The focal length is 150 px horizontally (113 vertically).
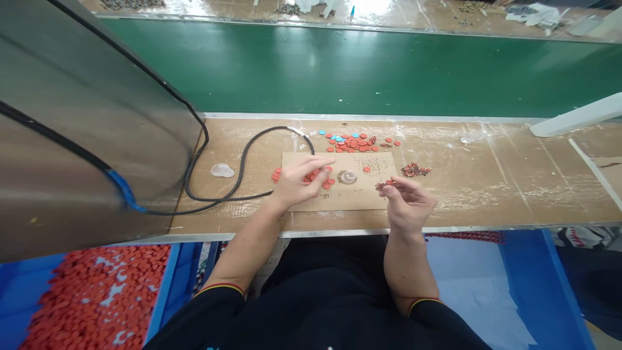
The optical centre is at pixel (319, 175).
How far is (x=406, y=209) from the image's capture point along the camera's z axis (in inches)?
8.81

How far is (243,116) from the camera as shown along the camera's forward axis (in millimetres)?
426

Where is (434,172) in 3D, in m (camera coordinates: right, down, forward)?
(0.301, -0.011, 0.398)

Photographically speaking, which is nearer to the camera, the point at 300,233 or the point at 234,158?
the point at 300,233

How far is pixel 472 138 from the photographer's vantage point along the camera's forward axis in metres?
0.442

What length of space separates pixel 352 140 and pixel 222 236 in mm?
425

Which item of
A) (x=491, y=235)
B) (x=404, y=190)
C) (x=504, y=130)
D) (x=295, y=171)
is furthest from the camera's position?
(x=491, y=235)

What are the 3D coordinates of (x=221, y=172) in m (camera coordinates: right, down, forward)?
(-0.221, -0.010, 0.341)

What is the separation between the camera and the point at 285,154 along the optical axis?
39.0cm

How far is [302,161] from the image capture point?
23.3cm

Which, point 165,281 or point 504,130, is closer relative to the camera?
point 165,281

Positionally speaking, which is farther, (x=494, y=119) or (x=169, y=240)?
(x=494, y=119)

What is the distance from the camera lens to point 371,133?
42.7 cm

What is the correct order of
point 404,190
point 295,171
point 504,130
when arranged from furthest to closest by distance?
point 504,130, point 404,190, point 295,171

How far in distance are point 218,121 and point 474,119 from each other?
770mm

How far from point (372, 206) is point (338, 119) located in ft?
1.086

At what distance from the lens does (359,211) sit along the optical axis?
349 mm

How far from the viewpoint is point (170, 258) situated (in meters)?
0.390

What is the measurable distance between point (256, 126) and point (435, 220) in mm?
547

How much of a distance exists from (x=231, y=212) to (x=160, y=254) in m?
0.405

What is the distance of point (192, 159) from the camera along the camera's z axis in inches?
14.61

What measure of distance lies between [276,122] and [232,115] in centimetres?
12.5

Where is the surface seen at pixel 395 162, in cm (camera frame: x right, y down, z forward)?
(19.9, -4.6, 39.9)
